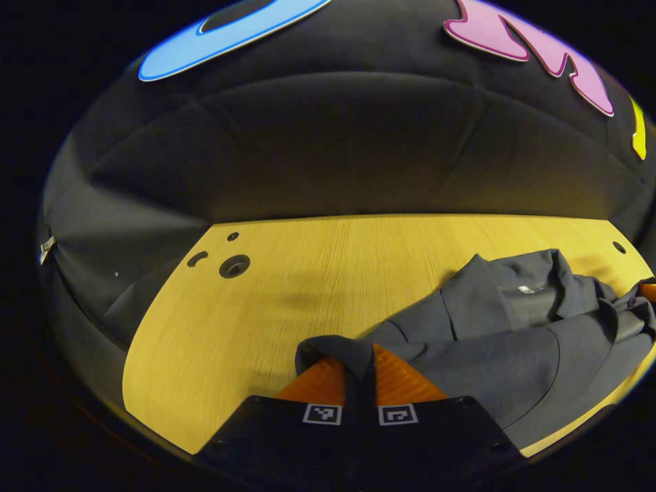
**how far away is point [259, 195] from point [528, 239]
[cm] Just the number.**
45.8

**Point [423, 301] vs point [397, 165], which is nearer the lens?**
point [423, 301]

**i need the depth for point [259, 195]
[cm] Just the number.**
32.7

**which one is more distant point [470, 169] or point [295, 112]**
point [470, 169]

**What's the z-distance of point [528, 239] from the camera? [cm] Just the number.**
25.6

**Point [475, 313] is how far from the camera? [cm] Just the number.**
17.9

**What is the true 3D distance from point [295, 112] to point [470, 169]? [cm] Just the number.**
24.6

